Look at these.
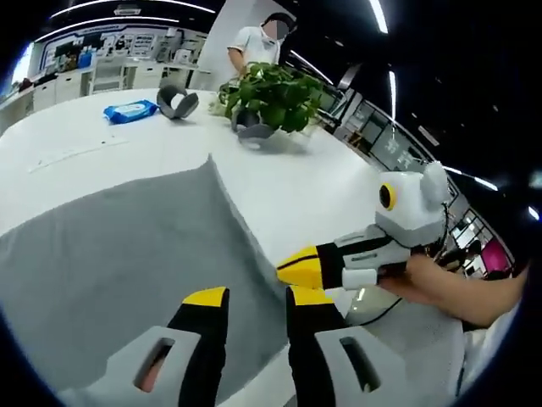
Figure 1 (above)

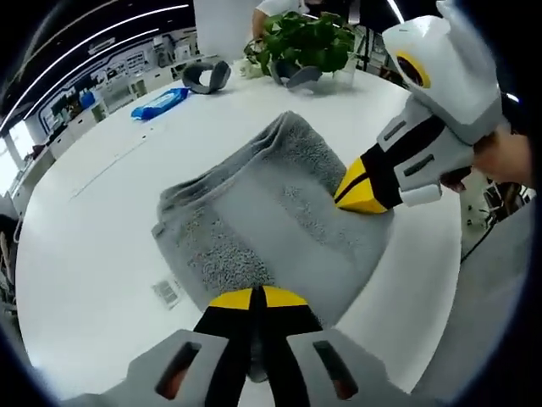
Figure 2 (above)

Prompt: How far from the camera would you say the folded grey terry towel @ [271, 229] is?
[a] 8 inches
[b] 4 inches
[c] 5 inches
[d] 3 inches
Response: c

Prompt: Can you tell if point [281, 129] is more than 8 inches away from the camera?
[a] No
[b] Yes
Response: a

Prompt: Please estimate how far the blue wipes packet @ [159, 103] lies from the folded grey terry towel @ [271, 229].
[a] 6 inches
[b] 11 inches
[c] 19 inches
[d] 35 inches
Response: c

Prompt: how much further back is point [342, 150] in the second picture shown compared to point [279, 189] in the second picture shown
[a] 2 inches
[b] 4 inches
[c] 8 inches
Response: b

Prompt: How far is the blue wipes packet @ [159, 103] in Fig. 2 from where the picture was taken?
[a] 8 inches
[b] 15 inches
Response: b

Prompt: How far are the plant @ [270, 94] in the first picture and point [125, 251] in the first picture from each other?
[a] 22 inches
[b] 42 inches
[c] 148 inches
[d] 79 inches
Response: a

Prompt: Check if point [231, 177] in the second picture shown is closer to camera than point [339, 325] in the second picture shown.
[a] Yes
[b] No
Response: b

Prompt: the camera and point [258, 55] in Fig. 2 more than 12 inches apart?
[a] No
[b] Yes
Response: b

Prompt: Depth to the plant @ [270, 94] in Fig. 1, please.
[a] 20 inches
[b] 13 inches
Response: a

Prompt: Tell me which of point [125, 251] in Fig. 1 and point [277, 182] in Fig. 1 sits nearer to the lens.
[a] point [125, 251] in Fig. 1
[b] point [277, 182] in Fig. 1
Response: a

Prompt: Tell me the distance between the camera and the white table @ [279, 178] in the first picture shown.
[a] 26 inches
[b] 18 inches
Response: b

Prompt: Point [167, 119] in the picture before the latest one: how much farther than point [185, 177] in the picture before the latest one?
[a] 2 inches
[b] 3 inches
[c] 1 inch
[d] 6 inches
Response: d

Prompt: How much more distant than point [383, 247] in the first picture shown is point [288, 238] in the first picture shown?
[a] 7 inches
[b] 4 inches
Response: a

